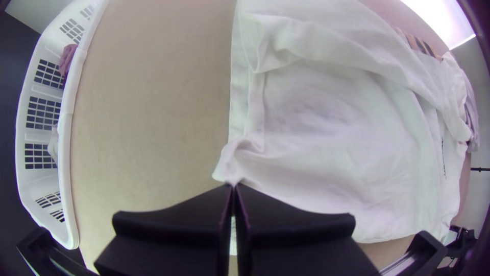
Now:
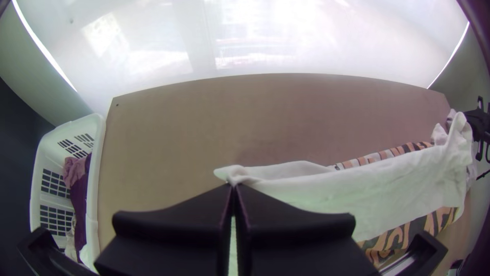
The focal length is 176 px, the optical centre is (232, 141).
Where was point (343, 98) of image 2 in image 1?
out of view
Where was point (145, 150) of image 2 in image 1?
out of view
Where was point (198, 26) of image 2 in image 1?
out of view
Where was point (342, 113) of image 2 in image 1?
out of view
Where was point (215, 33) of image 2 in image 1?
out of view
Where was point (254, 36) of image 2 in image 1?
out of view
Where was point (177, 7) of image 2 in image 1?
out of view
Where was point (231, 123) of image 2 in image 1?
out of view
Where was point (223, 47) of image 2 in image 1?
out of view
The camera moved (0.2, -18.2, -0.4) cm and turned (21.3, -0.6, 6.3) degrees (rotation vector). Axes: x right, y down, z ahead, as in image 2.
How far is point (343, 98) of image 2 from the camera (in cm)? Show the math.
In image 1: out of view, so can't triangulate
Depth ≈ 28.7 cm
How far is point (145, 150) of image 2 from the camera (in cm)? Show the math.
In image 1: out of view, so can't triangulate
Depth ≈ 27.1 cm
